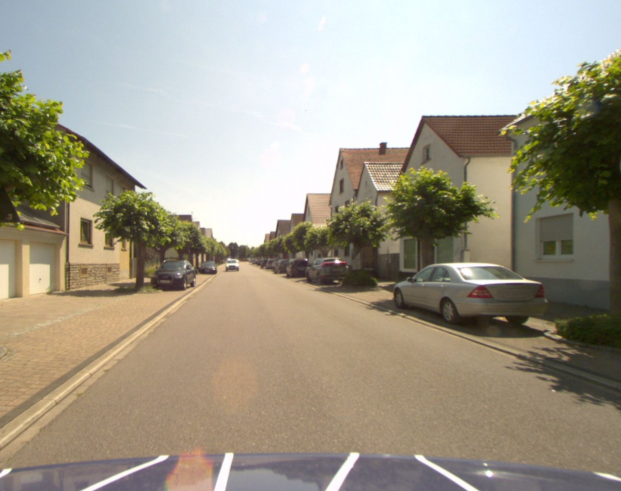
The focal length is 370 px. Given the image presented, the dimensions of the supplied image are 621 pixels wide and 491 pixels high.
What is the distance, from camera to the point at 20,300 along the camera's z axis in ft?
37.6

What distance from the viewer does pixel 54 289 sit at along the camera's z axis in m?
14.3

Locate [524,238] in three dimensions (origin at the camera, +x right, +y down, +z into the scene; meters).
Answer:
(7.28, -0.15, 15.31)

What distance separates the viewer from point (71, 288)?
1540cm

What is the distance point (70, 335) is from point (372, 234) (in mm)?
15697

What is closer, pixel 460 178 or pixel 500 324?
pixel 500 324

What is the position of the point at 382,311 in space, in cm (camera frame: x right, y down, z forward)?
(204, 209, 1216)

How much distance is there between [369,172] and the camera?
99.3ft

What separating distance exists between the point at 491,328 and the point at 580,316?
137 inches

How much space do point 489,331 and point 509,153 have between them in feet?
39.7

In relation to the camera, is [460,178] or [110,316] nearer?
[110,316]

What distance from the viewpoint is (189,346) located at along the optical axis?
6.87 m

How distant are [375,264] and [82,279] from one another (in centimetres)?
1998

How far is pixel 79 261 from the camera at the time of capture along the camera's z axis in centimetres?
1631

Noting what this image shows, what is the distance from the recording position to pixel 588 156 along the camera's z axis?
7.19 m

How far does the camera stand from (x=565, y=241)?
1381 centimetres

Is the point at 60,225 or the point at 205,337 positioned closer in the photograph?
the point at 205,337

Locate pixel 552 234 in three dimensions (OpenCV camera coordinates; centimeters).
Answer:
(760, -27, 1430)

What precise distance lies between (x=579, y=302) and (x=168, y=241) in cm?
1596

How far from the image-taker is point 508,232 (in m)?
19.0

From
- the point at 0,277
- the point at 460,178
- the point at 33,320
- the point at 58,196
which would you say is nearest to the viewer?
the point at 58,196

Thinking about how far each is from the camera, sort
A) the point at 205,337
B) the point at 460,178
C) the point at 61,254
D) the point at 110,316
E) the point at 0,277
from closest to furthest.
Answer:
the point at 205,337 → the point at 110,316 → the point at 0,277 → the point at 61,254 → the point at 460,178

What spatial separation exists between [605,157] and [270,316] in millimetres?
7370
